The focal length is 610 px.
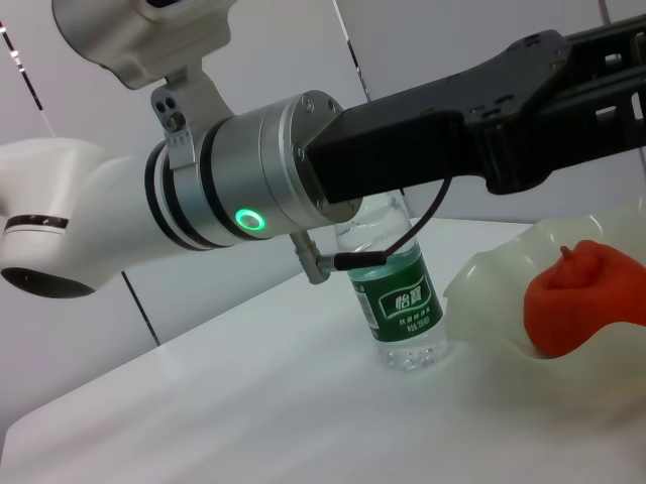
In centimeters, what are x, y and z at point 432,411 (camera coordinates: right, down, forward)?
(7.0, 11.4, 41.7)

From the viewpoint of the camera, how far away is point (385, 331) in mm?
469

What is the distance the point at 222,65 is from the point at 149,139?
0.14m

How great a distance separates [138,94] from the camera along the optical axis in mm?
769

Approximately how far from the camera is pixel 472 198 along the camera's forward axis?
774 millimetres

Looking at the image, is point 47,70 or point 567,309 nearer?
point 567,309

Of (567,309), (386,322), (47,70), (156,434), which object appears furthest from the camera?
(47,70)

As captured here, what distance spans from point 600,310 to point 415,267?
132 millimetres

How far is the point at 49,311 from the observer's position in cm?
76.2

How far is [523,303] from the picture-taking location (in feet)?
1.55

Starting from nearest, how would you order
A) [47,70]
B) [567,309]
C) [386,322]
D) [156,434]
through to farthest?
[567,309] < [386,322] < [156,434] < [47,70]

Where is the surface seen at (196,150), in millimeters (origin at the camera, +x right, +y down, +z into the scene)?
(-64, -45, 293)

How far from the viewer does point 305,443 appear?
441 mm

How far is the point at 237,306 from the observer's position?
85.7 centimetres

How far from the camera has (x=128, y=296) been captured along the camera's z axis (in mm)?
799

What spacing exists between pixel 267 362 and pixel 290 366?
0.04 metres

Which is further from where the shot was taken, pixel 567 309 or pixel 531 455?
pixel 567 309

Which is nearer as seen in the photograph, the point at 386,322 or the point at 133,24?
the point at 133,24

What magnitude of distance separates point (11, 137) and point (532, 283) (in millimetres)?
611

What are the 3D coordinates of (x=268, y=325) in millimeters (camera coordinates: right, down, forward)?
(-71, 95, 708)

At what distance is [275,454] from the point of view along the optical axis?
0.44 meters

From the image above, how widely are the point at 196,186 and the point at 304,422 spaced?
0.798ft

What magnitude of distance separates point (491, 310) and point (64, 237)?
29.7cm
